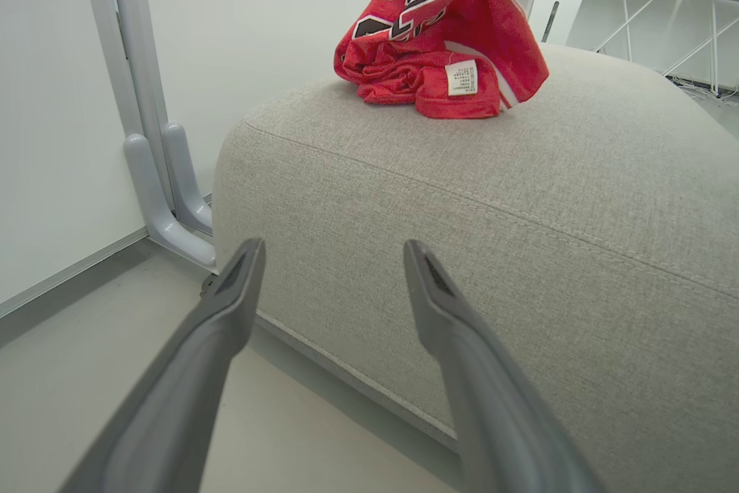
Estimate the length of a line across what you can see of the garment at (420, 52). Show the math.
Real size ~ 17.8 cm
Endpoints: (335, 52), (540, 52)
Apparent size = 540 - 335 = 205 px
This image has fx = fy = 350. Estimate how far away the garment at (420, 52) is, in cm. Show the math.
Distance = focal length * real size / apparent size = 350 * 17.8 / 205 = 30.4 cm
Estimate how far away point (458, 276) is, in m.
0.246
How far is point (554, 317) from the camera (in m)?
0.221
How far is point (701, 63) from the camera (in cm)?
254.2
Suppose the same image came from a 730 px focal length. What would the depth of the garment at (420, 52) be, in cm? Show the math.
Distance = focal length * real size / apparent size = 730 * 17.8 / 205 = 63.4 cm
